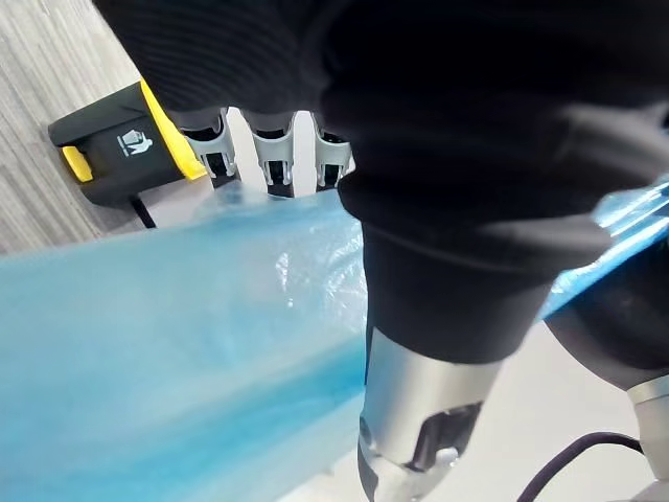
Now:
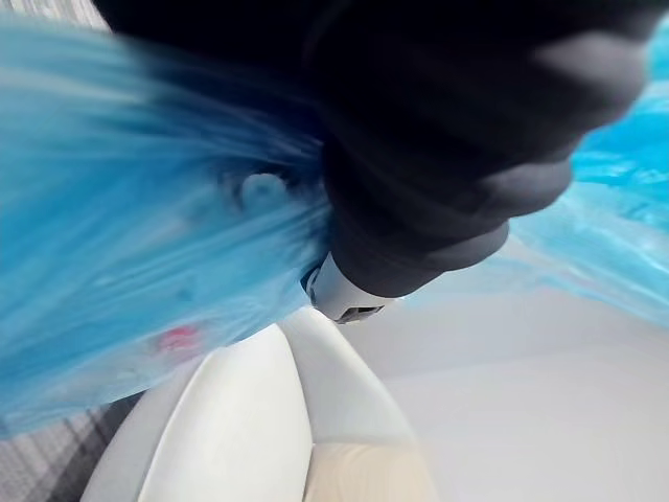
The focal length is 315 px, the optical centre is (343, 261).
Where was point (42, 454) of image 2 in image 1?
out of view
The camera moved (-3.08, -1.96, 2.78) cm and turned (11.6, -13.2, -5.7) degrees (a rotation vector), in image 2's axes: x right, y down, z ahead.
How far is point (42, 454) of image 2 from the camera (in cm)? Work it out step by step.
Match in image 1: out of view, so can't triangulate
Depth by eye ≈ 60.6 cm
